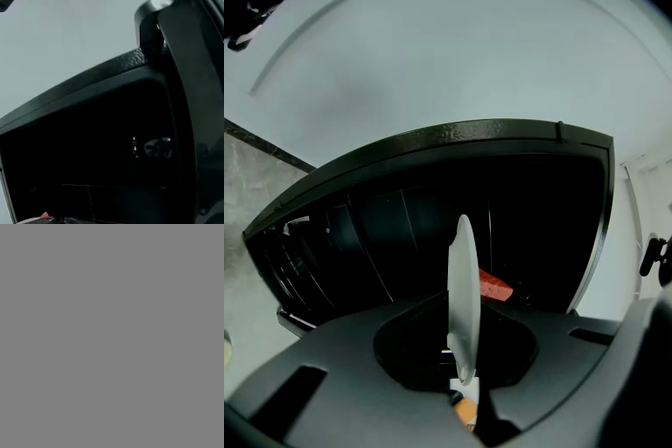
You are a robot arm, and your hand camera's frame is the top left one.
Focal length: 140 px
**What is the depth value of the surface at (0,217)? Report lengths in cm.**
40.0 cm

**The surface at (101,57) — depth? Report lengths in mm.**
1039 mm

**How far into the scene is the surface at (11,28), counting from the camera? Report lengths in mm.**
755 mm

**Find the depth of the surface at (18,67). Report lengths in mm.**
711 mm

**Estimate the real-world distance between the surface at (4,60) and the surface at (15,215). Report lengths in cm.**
82.6 cm

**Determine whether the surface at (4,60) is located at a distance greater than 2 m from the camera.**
no

